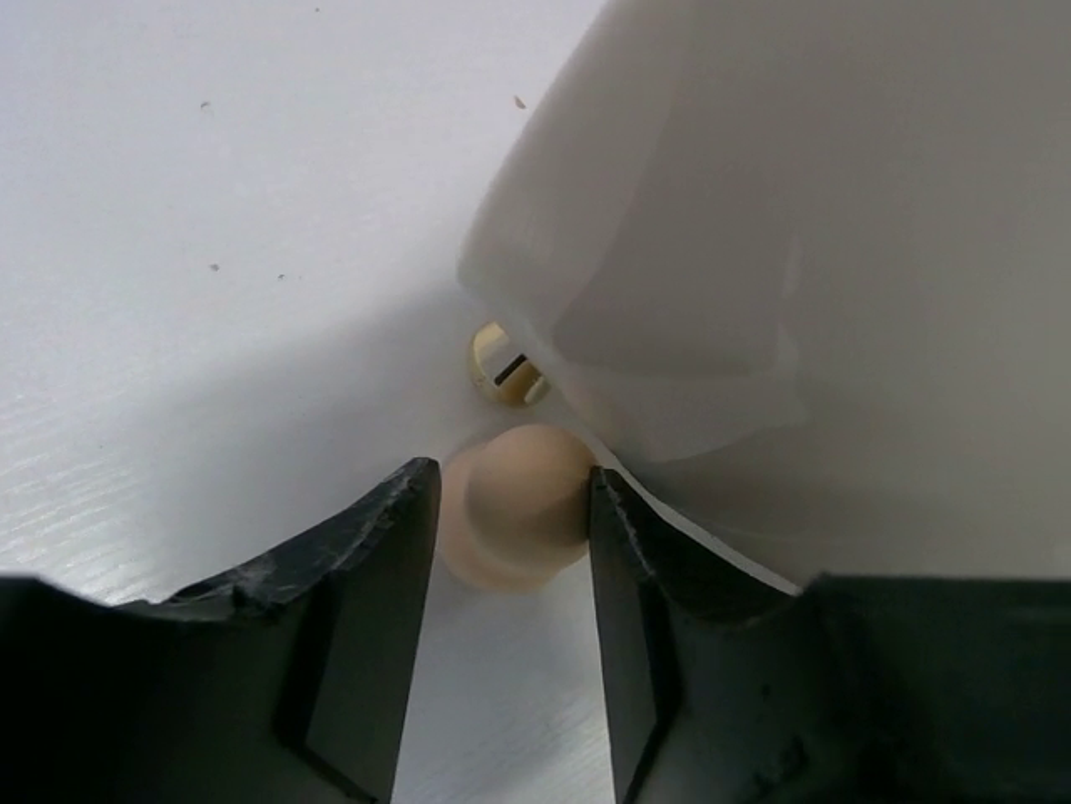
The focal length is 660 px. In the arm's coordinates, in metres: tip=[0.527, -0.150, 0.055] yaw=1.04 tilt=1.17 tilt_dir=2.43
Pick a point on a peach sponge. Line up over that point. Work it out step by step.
Peach sponge: pixel (516, 503)
Spot straight below the gripper: (508, 481)
Gap right in the image ≈ 0.002 m
Gap up in the image ≈ -0.005 m
Image right, in the arm's axes = (cos(yaw), sin(yaw)) = (cos(1.04), sin(1.04)) = (0.506, 0.862)
Image up, in the arm's axes = (-sin(yaw), cos(yaw)) = (-0.862, 0.506)
Move = gap right * image right + gap up * image up = 0.002 * (0.506, 0.862) + (-0.005) * (-0.862, 0.506) = (0.005, -0.001) m
New position = tip + move = (0.527, -0.150) + (0.005, -0.001) = (0.532, -0.151) m
Length of the move = sqrt(0.005^2 + (-0.001)^2) = 0.005 m
Lined up already (within 0.02 m)? 0.005 < 0.02, so yes
